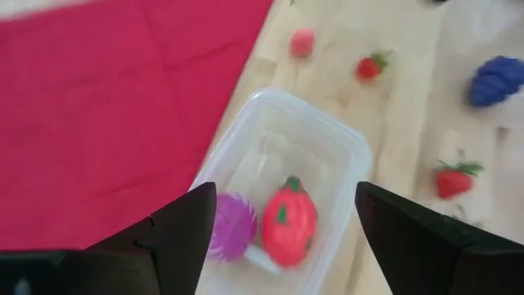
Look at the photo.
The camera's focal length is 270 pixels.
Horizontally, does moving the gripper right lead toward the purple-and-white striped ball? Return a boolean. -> false
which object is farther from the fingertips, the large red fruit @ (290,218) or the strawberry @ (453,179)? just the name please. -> the strawberry
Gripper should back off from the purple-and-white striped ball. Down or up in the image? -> up
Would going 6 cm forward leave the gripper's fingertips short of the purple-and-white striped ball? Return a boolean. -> true
